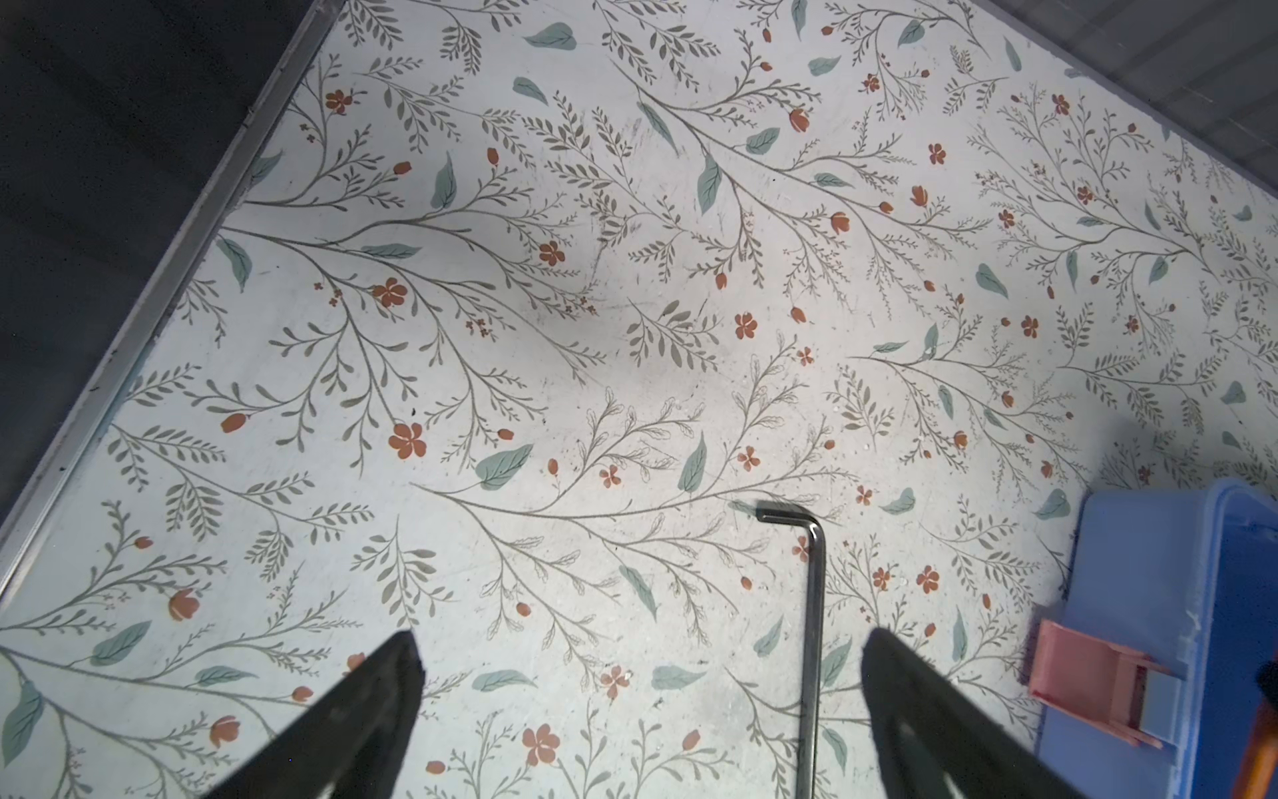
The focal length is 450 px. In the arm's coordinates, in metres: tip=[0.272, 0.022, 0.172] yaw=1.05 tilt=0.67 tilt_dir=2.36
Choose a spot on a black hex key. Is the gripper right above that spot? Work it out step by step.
Black hex key: pixel (816, 623)
Spot straight below the gripper: (577, 551)
Error right in the picture ≈ 0.145 m
Error up in the picture ≈ -0.044 m
Picture right, in the arm's axes = (cos(yaw), sin(yaw)) = (cos(1.05), sin(1.05)) = (0.498, 0.867)
Picture up, in the arm's axes = (-sin(yaw), cos(yaw)) = (-0.867, 0.498)
Move = error right × picture right + error up × picture up = 0.145 × (0.498, 0.867) + (-0.044) × (-0.867, 0.498) = (0.110, 0.104) m
Target = tip + move = (0.272, 0.022) + (0.110, 0.104) = (0.382, 0.126) m
Distance to move = √(0.110² + 0.104²) = 0.151 m
Lined up (within 0.02 m)? 0.151 ≥ 0.02, so no
